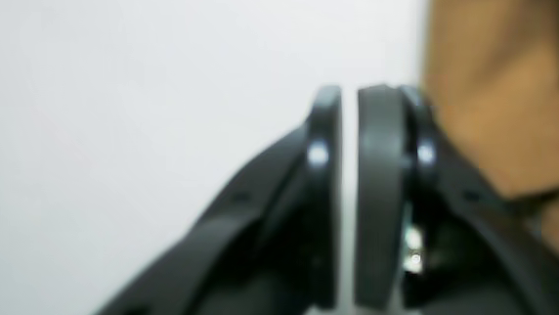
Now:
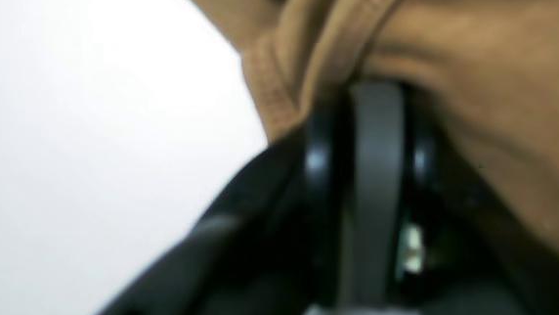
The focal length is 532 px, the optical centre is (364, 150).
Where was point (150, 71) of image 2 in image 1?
out of view
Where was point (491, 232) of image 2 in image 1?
on the gripper
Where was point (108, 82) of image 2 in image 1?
out of view
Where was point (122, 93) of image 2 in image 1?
out of view
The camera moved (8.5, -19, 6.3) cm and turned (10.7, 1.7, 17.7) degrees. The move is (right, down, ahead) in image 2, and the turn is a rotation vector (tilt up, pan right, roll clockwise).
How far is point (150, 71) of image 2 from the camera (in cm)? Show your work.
In image 1: out of view, so can't triangulate
Estimated depth ≈ 12.0 cm
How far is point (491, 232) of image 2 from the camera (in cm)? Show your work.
In image 1: it moves with the camera, so can't triangulate
Estimated depth ≈ 7.8 cm
